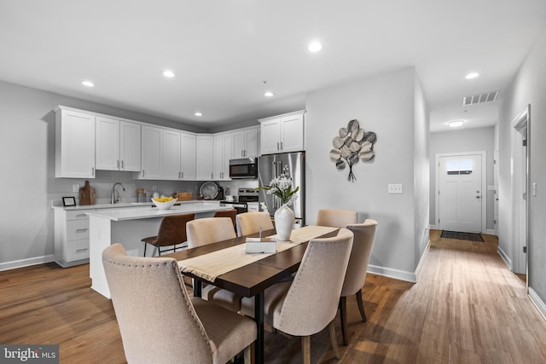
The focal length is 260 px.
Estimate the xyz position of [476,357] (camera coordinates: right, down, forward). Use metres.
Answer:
(1.38, 1.19, 1.78)

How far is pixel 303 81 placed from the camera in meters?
3.62

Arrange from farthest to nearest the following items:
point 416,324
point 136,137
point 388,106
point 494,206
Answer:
point 494,206 → point 136,137 → point 388,106 → point 416,324

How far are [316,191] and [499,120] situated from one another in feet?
12.0

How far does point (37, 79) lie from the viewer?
3553mm

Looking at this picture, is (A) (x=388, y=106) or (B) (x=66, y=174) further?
(B) (x=66, y=174)

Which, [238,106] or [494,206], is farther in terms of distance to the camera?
[494,206]

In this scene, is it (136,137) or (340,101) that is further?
(136,137)

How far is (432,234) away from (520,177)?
3118mm

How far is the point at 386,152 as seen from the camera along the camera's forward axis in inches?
132

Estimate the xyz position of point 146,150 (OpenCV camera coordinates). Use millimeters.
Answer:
(-2399, -598, 4969)

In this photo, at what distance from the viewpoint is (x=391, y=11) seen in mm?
2174

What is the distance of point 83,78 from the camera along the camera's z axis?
3.52m

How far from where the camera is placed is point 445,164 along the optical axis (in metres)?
6.68

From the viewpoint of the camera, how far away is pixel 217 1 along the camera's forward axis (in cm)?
205

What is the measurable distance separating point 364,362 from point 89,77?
14.2 ft

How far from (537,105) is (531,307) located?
1.95 meters

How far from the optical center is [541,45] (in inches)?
98.1

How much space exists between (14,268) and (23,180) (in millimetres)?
1243

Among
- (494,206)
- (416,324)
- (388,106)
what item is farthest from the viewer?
(494,206)

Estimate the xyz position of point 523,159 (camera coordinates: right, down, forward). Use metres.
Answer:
(3.09, -0.27, 3.24)

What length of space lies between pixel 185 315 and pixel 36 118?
15.0 ft

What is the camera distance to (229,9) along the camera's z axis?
215 cm
